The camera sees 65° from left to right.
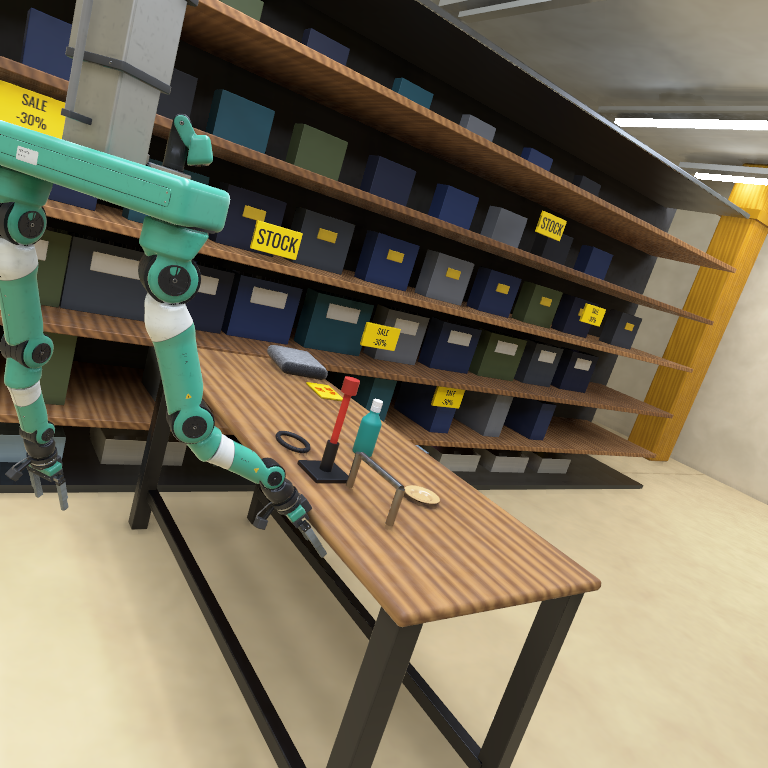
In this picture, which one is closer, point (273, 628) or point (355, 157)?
point (273, 628)

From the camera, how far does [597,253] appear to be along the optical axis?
4.805 m

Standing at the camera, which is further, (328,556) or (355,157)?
(355,157)

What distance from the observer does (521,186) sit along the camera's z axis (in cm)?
438.0

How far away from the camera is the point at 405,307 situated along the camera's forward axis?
4.589 metres

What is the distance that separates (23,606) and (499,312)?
3384 mm

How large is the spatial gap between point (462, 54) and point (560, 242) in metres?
1.613

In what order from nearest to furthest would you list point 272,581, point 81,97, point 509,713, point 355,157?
1. point 81,97
2. point 509,713
3. point 272,581
4. point 355,157

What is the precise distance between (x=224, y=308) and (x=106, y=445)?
923 mm

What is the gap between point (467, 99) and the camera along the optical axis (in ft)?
13.910

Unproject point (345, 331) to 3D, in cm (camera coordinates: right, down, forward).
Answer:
(-23.7, -32.4, 369.8)

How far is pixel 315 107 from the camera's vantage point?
12.019 feet

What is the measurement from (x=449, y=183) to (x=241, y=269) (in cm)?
169.6

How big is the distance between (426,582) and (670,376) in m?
6.736

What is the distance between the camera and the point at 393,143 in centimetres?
404.1

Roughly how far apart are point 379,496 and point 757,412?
6998mm

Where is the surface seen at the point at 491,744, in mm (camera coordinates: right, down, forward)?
(307, 1029, 1712)

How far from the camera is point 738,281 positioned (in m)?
6.886

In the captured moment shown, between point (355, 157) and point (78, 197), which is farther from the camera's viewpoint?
point (355, 157)

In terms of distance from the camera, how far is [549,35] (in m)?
5.044

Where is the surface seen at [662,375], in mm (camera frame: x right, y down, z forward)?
(3356, -102, 7226)

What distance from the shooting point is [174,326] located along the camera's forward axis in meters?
1.132

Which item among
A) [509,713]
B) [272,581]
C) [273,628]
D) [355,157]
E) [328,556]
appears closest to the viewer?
[509,713]
